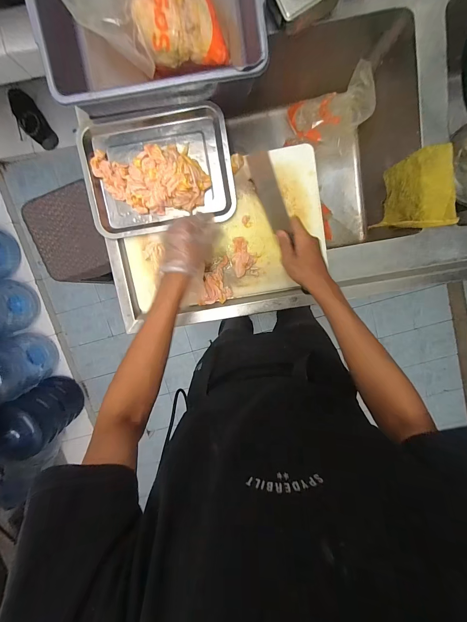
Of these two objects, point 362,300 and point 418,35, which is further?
point 362,300

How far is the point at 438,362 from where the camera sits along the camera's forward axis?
1490mm

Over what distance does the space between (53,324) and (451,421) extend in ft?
7.306

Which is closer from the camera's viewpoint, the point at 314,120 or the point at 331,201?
the point at 314,120

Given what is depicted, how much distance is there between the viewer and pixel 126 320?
2.145ft

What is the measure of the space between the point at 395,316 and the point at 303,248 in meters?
1.244

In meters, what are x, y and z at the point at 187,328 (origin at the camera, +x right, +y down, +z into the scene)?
(-0.251, 0.098, 1.531)

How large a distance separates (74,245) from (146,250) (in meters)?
0.493

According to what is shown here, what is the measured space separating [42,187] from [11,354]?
2.802ft

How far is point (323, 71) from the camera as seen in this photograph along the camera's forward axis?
770 mm

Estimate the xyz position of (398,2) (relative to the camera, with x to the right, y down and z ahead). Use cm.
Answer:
(34.9, -65.2, 58.9)

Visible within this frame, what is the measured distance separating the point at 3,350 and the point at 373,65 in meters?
1.721

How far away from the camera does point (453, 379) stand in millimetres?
1491

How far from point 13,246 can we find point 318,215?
150.7 cm

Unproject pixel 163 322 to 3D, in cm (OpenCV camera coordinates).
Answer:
(-11.2, 1.8, 44.8)

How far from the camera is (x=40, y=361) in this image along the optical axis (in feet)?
4.668

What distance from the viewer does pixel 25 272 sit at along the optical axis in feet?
4.675

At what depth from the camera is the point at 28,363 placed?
52.40 inches

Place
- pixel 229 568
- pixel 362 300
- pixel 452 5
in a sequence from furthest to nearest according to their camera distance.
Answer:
pixel 362 300 > pixel 452 5 > pixel 229 568

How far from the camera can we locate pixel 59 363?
60.68 inches

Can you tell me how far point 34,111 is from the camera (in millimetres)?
1231

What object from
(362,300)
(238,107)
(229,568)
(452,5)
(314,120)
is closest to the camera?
(229,568)

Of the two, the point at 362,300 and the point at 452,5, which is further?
the point at 362,300
